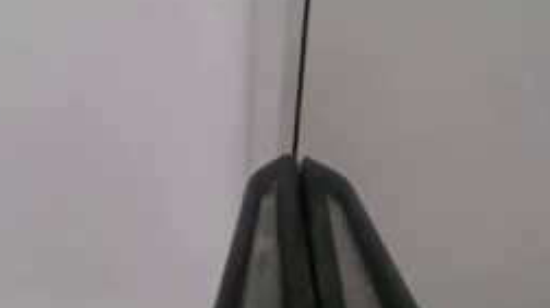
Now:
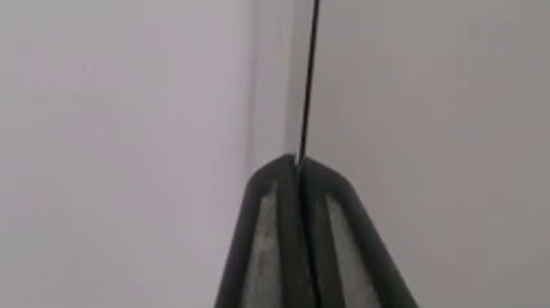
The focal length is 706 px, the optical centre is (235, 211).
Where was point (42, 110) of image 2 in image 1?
[48, 93]
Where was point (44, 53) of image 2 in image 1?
[50, 38]
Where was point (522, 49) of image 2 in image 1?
[503, 19]
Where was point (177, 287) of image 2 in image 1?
[179, 268]
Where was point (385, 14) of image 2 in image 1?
out of view
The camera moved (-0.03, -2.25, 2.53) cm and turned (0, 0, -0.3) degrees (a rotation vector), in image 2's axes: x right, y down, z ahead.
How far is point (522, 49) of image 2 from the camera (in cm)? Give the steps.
Same point in image 1: (503, 19)
Lens distortion: small
Corrected for the turn = (503, 19) rotated by (0, 0, 0.3) degrees = (504, 20)
Parallax in y = 20 - 49 = -29 px
Pixels from centre = 20 - 211 = -191 px
Depth = (focal length · move down - pixels from centre · move ahead) / parallax = (706 · (-2.25) - (-191) · 2.53) / (-29) = (-1588.5 - (-483.23)) / (-29) = -1105.27 / (-29) = 38.1 cm
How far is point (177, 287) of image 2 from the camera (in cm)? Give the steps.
Same point in image 1: (179, 268)
Lens distortion: small
Corrected for the turn = (179, 268) rotated by (0, 0, 0.3) degrees = (179, 268)
Parallax in y = 268 - 287 = -19 px
Pixels from centre = 268 - 211 = 57 px
Depth = (focal length · move down - pixels from centre · move ahead) / parallax = (706 · (-2.25) - 57 · 2.53) / (-19) = (-1588.5 - 144.21) / (-19) = -1732.71 / (-19) = 91.2 cm
